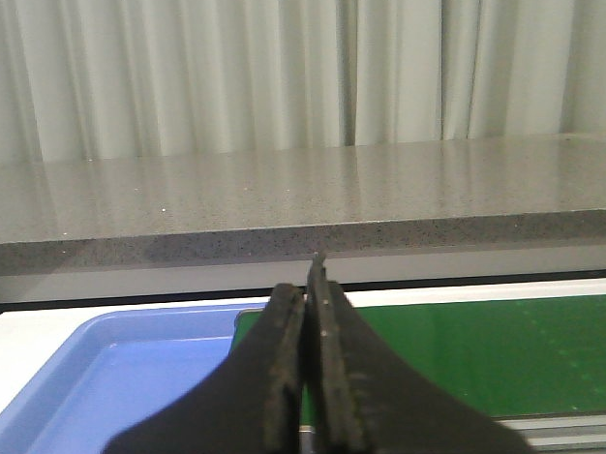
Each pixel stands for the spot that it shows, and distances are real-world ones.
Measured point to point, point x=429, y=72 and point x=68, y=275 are 35.5 in apart.
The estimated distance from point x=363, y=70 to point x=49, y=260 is 32.2 in.
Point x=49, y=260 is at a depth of 24.8 in.
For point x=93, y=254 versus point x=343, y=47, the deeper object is point x=343, y=47.
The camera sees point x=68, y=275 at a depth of 25.1 in.
